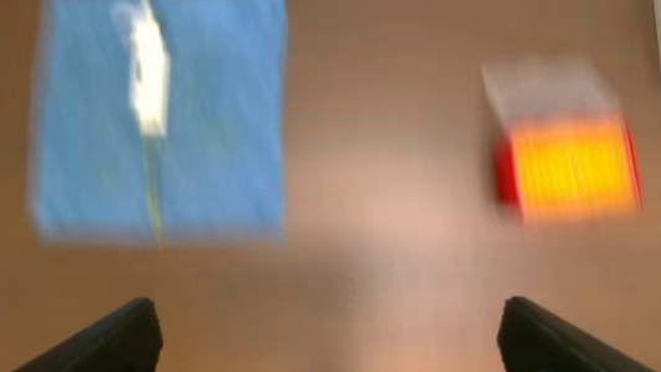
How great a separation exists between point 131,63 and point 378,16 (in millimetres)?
323

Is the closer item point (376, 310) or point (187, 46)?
point (376, 310)

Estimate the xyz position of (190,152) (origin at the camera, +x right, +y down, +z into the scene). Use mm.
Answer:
(-172, -41, 491)

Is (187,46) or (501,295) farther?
(187,46)

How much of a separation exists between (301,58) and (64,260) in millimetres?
379

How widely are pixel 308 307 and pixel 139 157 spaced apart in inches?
10.79

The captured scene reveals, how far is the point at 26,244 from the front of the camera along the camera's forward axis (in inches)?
18.79

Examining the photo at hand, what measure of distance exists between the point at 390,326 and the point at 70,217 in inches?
15.87

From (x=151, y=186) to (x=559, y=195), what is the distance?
46.4 cm

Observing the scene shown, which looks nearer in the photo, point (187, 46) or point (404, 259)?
point (404, 259)

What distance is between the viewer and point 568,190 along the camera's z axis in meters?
0.435

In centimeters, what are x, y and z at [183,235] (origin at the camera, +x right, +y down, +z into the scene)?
(-17.5, 5.9, 47.9)

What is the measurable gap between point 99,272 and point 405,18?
0.492 m

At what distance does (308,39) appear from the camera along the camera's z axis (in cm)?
51.2

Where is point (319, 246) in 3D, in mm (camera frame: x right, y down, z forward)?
(-13, 71, 478)

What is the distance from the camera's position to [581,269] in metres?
0.475

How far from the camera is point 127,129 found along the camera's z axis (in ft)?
1.621

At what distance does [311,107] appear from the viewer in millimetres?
500

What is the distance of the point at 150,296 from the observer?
471 millimetres

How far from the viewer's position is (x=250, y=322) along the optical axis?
467mm

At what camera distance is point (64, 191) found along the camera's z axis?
0.484 metres
